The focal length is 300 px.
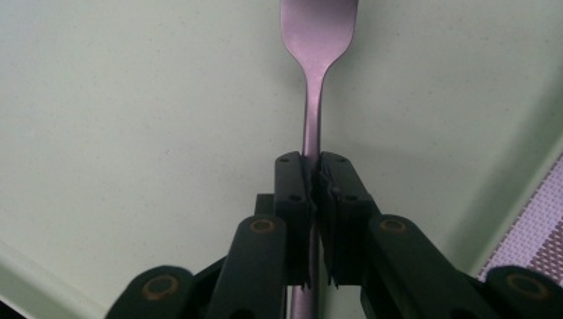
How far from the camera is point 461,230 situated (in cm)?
11.0

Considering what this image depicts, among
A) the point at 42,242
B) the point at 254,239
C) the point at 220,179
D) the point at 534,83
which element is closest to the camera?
the point at 254,239

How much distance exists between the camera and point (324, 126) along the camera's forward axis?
12.0 centimetres

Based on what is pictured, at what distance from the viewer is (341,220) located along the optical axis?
0.238 feet

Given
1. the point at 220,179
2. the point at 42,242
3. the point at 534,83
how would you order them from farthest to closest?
the point at 42,242 → the point at 220,179 → the point at 534,83

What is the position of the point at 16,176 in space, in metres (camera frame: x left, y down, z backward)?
(0.139, 0.009, -0.159)

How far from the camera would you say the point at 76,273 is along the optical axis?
0.157m

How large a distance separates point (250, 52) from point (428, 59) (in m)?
0.067

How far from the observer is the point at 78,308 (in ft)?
0.518

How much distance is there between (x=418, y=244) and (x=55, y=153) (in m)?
0.168

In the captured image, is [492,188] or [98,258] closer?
[492,188]

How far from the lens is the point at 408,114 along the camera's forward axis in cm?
11.2

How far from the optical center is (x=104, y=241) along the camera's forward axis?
5.94 inches

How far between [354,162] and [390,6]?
5.9cm

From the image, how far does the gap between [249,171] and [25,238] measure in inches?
5.20

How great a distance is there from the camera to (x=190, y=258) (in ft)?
0.462

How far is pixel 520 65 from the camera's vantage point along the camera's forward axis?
0.333ft

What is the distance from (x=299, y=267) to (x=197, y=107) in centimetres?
8.6

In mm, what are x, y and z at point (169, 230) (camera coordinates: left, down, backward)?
(52, 33, -142)

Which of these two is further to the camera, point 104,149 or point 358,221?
point 104,149

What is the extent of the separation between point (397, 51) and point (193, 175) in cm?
9.7

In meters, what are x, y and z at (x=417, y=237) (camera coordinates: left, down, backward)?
(-0.029, 0.017, -0.064)
